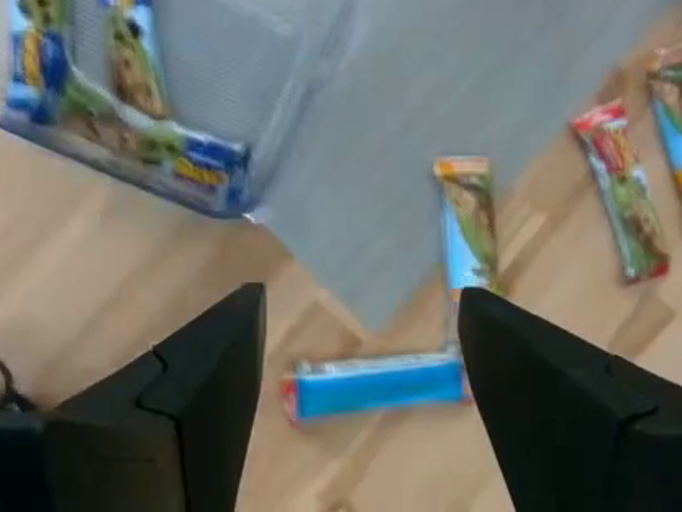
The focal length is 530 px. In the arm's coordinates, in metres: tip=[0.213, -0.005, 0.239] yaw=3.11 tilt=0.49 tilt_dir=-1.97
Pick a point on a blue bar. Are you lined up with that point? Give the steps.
Blue bar: pixel (379, 386)
Going straight down, the gripper lands at: (270, 290)
Error right in the picture: about 0.071 m
Error up in the picture: about -0.063 m
Picture right, in the arm's axes = (cos(yaw), sin(yaw)) = (cos(3.11), sin(3.11)) = (-1.000, 0.032)
Picture up, in the arm's axes = (-sin(yaw), cos(yaw)) = (-0.032, -1.000)
Move = error right * picture right + error up * picture up = 0.071 * (-1.000, 0.032) + (-0.063) * (-0.032, -1.000) = (-0.069, 0.065) m
New position = tip + move = (0.213, -0.005) + (-0.069, 0.065) = (0.144, 0.060) m
Distance to move = sqrt((-0.069)^2 + 0.065^2) = 0.095 m
Lined up (within 0.02 m)? 0.095 >= 0.02, so no
